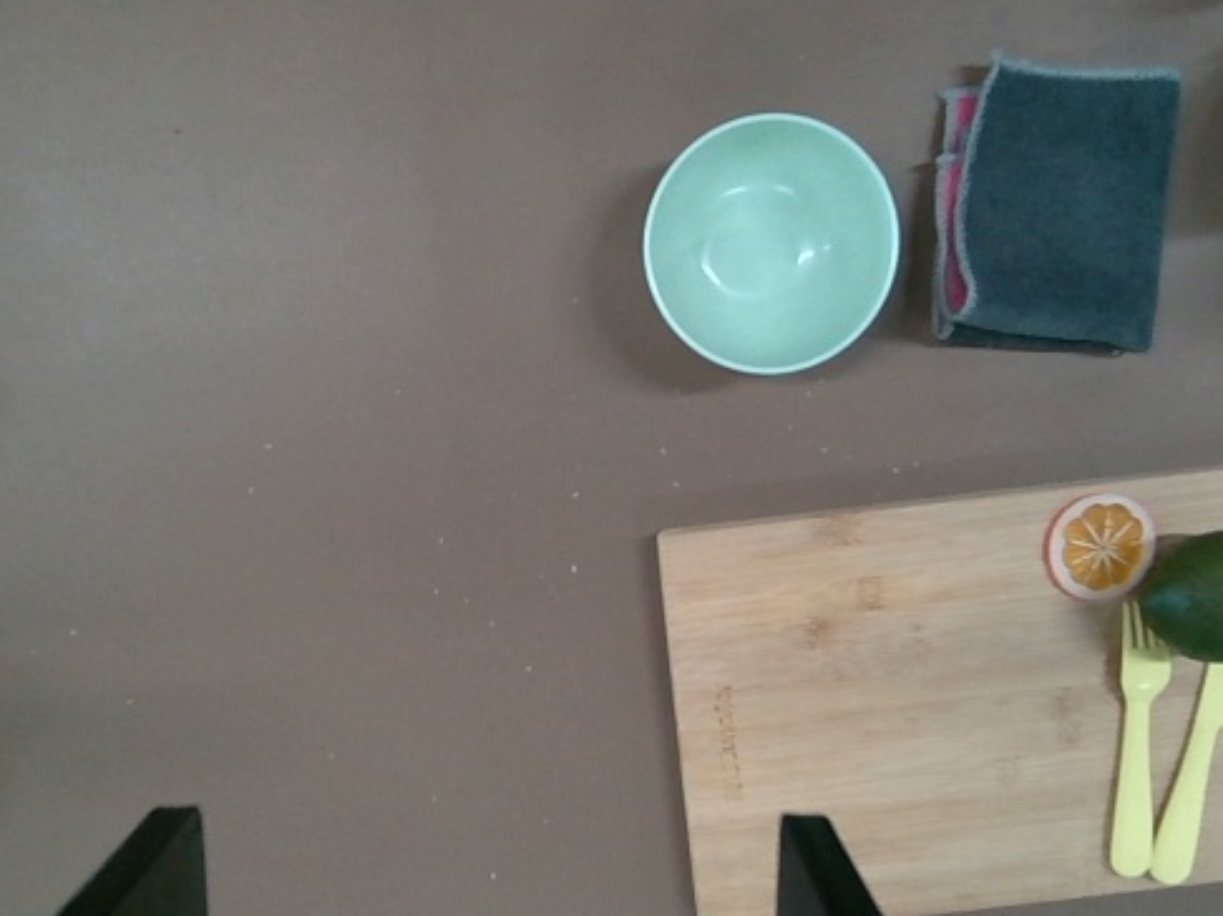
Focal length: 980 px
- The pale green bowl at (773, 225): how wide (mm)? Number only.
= 118
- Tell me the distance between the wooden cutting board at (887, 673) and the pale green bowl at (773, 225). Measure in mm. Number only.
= 248
